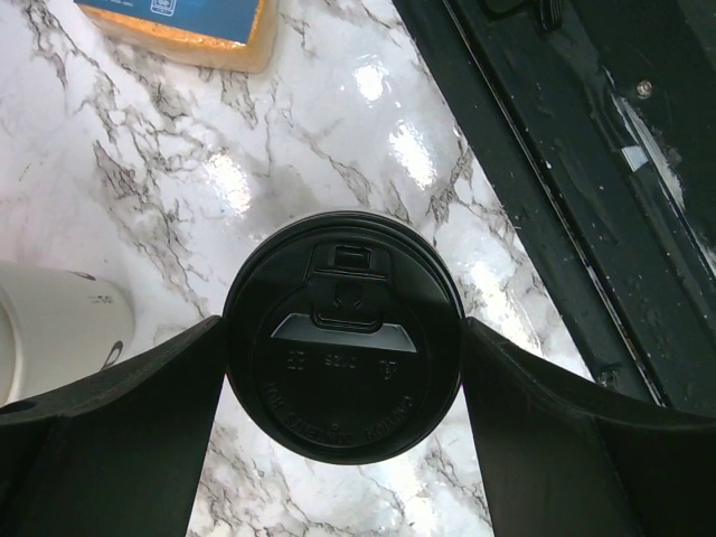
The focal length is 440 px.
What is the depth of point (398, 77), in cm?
27.6
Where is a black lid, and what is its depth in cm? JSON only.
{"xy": [344, 313], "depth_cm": 14.5}
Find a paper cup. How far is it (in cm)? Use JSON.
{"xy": [65, 321], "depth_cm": 19.8}
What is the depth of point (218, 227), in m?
0.275
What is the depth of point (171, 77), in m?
0.274
